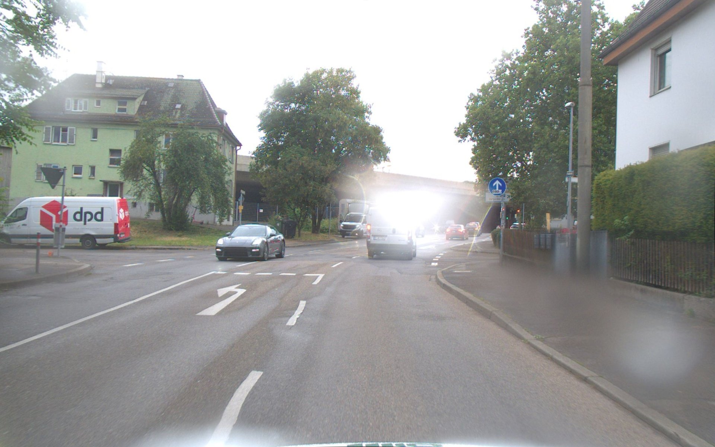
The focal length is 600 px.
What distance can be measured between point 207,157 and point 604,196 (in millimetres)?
34275

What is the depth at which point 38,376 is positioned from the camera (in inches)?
244

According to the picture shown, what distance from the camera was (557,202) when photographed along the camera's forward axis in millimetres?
37920

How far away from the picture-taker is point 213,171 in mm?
40978

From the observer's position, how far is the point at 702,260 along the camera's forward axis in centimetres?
933

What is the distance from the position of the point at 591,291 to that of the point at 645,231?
222 cm

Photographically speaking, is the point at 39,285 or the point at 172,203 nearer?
the point at 39,285

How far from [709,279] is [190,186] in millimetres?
34196

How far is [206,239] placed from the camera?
39.3 metres

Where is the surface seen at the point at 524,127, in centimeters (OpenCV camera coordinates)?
(1013, -550, 3777)

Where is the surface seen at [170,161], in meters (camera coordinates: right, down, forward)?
(-12.64, -3.67, 39.40)

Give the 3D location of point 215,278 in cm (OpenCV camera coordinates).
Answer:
(-408, 155, 1655)

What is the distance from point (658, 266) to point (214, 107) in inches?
1856

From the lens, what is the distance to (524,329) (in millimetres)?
8630

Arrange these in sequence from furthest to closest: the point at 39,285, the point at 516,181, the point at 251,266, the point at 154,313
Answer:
the point at 516,181 > the point at 251,266 > the point at 39,285 > the point at 154,313

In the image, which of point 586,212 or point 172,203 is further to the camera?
point 172,203

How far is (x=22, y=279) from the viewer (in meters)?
14.7

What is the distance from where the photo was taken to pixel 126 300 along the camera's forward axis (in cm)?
1214

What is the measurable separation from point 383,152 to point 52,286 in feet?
138

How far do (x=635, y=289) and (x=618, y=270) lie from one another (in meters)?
0.72

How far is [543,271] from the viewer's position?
1666 cm

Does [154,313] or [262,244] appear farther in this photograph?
[262,244]

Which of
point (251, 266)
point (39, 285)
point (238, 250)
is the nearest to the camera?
point (39, 285)
